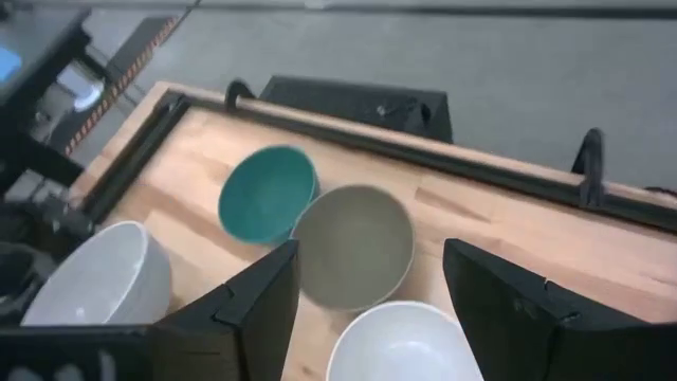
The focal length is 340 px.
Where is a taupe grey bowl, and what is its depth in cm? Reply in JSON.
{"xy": [353, 231], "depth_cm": 43.5}
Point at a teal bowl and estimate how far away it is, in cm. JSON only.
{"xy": [269, 191], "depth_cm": 52.7}
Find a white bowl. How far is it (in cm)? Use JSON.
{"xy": [403, 343], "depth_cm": 35.7}
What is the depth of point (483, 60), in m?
1.632
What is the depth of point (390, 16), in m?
2.034
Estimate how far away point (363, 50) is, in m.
1.969
